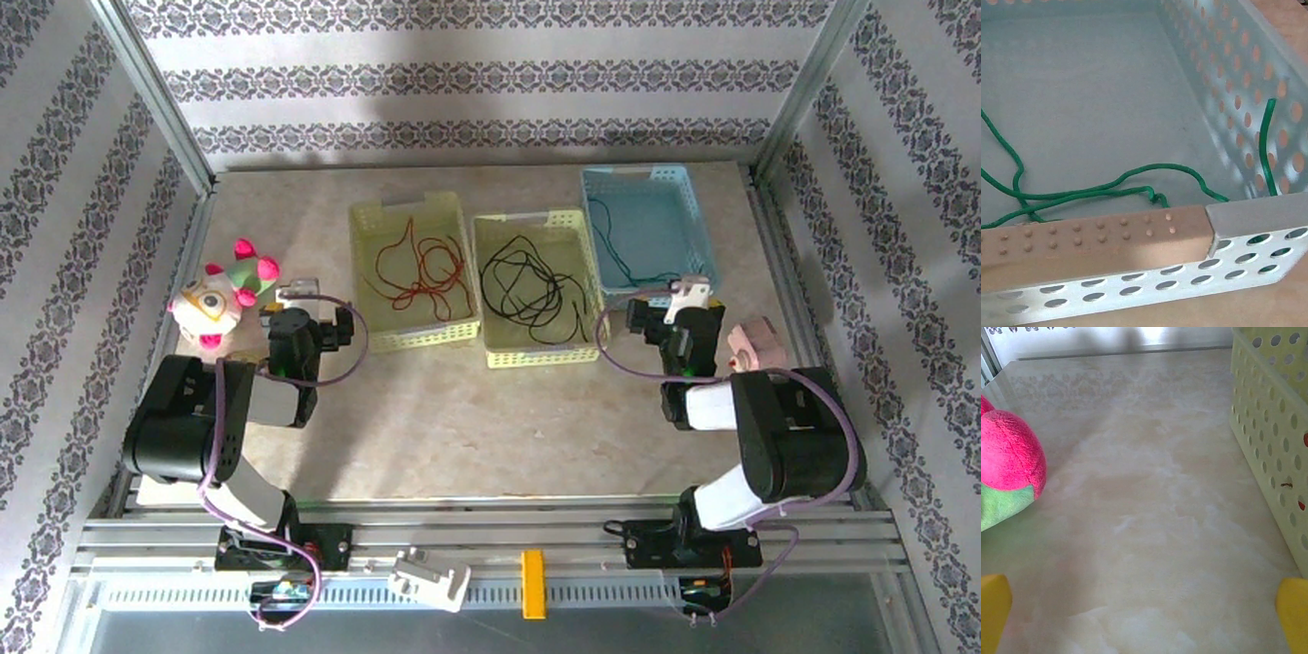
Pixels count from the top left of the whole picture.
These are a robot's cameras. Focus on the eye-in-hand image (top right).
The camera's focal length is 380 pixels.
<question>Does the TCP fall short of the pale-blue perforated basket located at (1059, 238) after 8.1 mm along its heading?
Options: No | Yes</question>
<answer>Yes</answer>
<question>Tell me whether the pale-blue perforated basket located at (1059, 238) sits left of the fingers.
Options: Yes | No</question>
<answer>Yes</answer>
